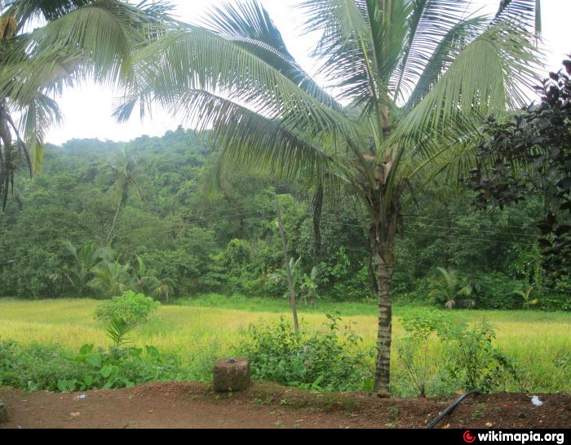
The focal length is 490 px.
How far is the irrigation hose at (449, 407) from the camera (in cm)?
292.0
